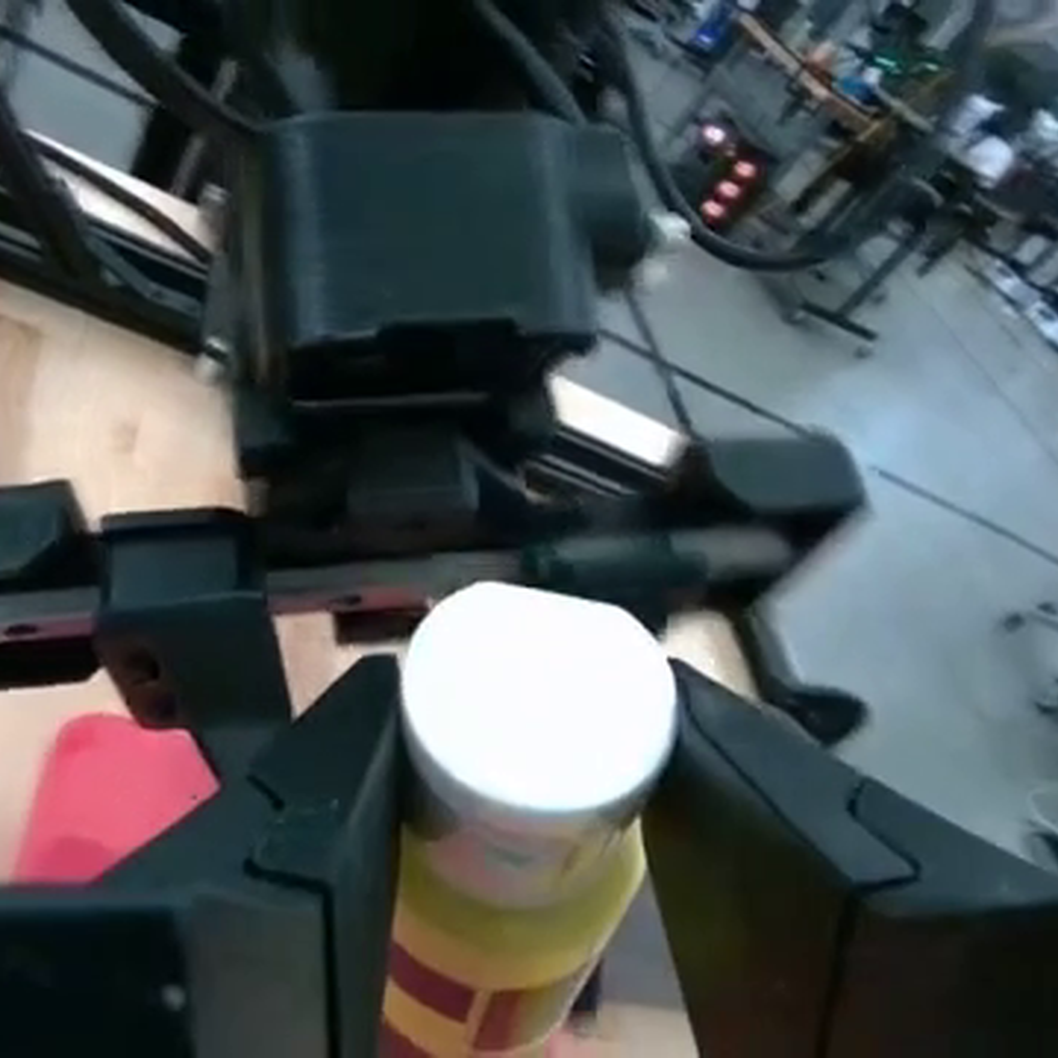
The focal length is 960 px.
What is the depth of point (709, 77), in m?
5.442
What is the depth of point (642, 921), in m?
0.471
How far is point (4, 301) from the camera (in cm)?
53.1
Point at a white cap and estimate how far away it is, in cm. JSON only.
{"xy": [533, 674], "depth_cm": 9.2}
